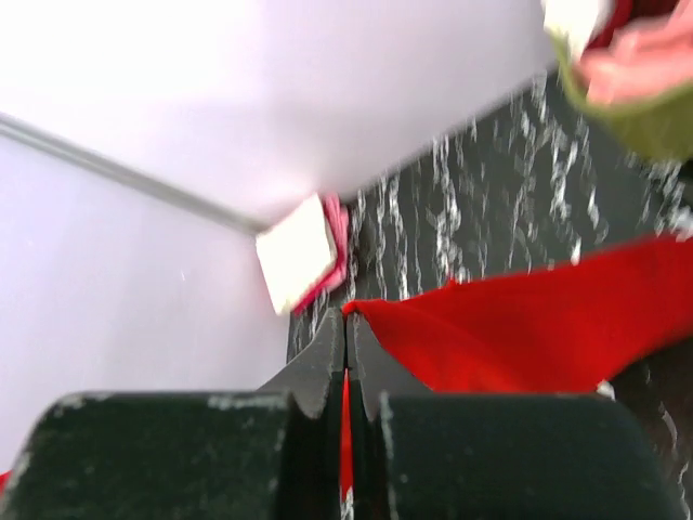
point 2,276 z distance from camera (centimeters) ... 76
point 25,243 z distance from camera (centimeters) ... 80
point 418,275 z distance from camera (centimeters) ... 81
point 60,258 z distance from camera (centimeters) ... 83
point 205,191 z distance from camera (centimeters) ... 103
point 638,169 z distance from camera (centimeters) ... 56
